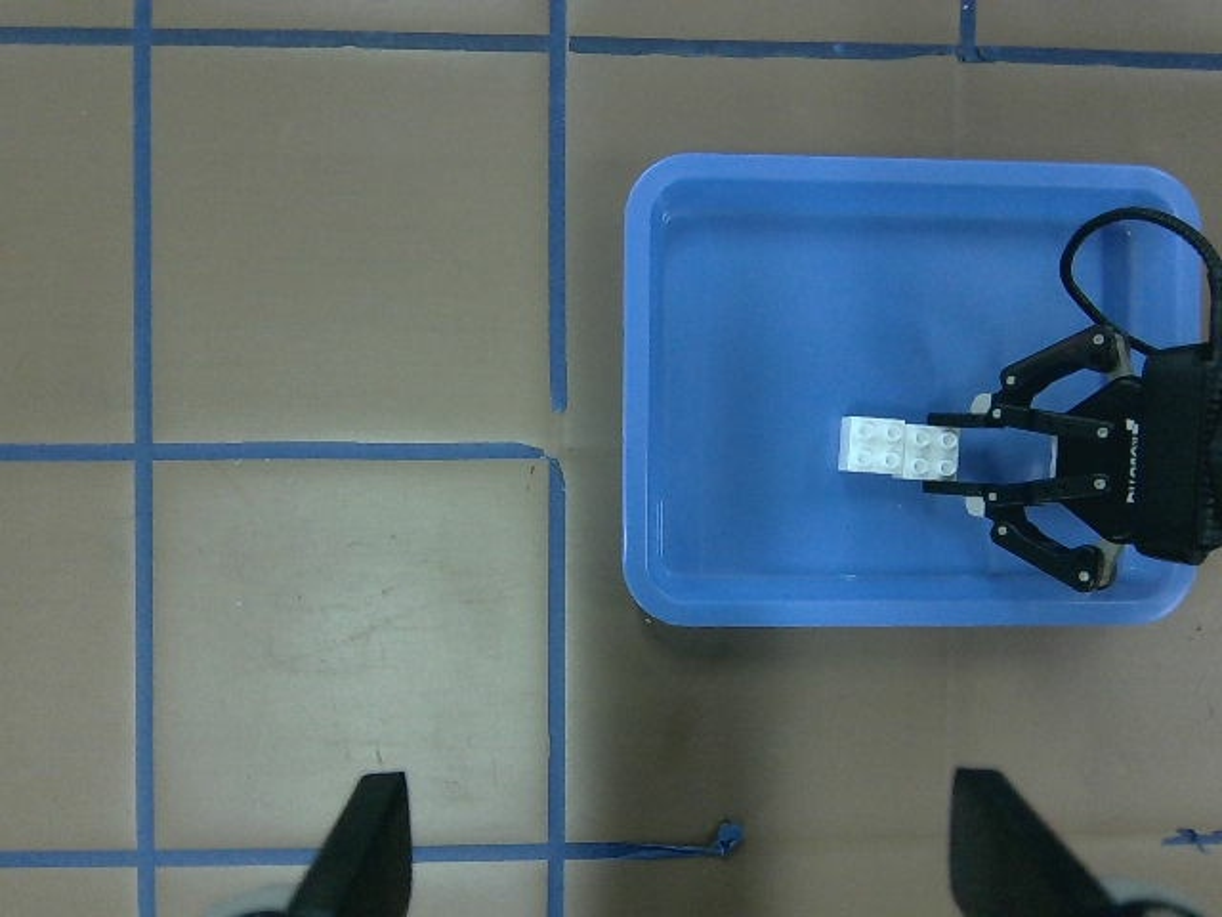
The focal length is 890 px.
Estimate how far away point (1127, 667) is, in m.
0.544
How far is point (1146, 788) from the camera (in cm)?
54.5
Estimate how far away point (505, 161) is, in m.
0.523
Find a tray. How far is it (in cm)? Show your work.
Position in the image: (804, 291)
Opposite edges: (907, 624), (912, 161)
Apparent size = √((912 - 907)² + (624 - 161)²) = 463 px
True size ≈ 26.2 cm
Depth = focal length × true size / apparent size = 890 × 26.2 / 463 = 50.4 cm
